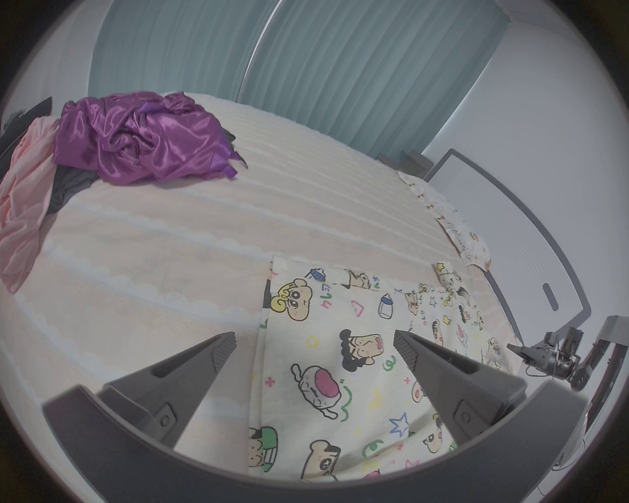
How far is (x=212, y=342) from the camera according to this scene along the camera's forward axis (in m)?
0.073

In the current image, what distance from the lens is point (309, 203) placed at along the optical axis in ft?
1.005

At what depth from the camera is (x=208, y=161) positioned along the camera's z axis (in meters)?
0.213

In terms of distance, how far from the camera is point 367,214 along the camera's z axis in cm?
38.6

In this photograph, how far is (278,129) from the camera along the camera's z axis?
59.7cm

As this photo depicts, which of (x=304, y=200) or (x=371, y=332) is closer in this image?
(x=371, y=332)

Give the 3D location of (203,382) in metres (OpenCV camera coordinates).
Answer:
(-0.051, 0.061, 0.058)

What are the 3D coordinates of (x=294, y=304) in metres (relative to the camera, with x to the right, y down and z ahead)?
(-0.019, 0.052, 0.164)

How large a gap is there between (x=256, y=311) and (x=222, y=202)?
6.33 inches

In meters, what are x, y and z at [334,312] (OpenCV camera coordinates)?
(0.023, 0.066, 0.178)

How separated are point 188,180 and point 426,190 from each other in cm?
109.3

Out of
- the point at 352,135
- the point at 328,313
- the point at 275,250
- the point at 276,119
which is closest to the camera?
the point at 328,313

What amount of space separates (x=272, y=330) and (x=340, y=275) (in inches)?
4.11

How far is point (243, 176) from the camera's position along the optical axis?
28.0cm

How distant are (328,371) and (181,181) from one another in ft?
1.026

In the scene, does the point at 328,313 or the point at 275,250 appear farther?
the point at 275,250

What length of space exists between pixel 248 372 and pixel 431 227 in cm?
77.9

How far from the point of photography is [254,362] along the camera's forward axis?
12.0 cm

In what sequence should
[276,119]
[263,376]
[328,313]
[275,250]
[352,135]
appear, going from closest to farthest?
[263,376], [328,313], [275,250], [276,119], [352,135]

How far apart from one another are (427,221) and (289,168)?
0.614 metres

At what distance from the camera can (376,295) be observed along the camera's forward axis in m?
0.222

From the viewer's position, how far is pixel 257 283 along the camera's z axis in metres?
0.168

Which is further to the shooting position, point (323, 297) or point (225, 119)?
point (225, 119)
